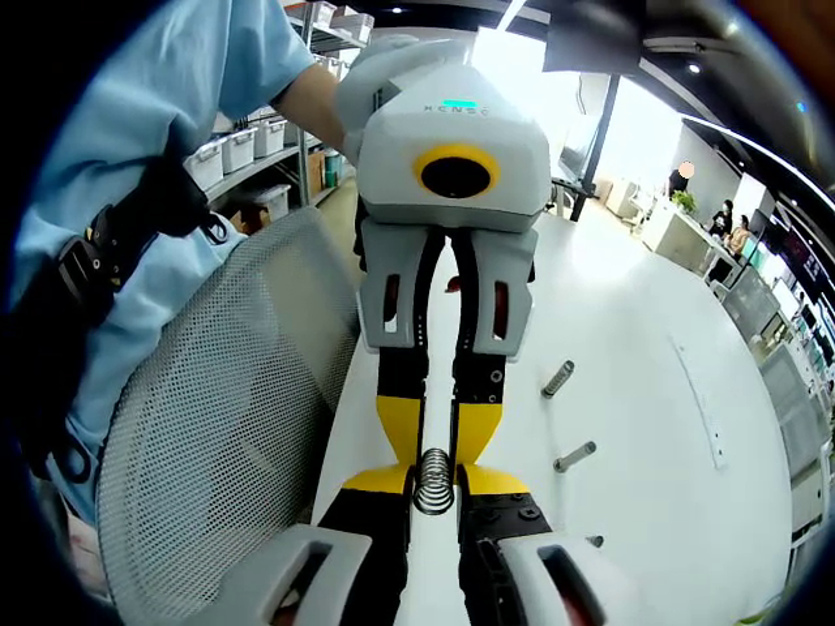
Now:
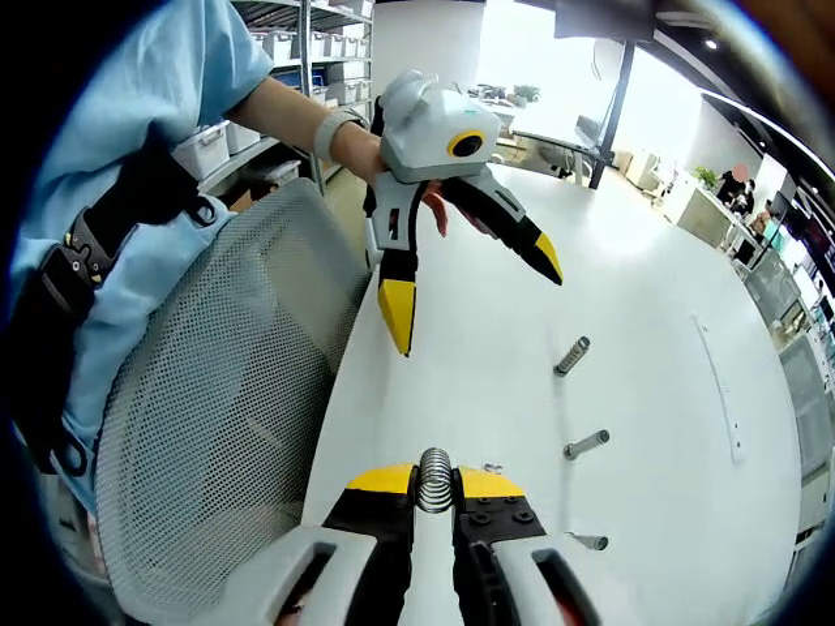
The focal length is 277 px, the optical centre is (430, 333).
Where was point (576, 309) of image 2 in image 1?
[559, 336]
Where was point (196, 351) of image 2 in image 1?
[204, 368]
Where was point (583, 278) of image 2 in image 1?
[566, 307]
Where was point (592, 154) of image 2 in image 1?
[575, 187]
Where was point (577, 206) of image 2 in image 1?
[558, 238]
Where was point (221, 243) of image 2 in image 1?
[233, 263]
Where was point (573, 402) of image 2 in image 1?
[560, 420]
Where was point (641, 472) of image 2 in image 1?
[628, 481]
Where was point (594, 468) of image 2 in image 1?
[584, 477]
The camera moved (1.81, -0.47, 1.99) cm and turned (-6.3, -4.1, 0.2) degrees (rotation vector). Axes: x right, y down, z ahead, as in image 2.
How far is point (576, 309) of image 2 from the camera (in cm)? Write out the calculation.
In image 1: (559, 336)
Lens distortion: too large to triangulate
Depth ≈ 33.0 cm
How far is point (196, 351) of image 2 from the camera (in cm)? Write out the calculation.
In image 1: (204, 368)
Lens distortion: too large to triangulate
Depth ≈ 16.6 cm
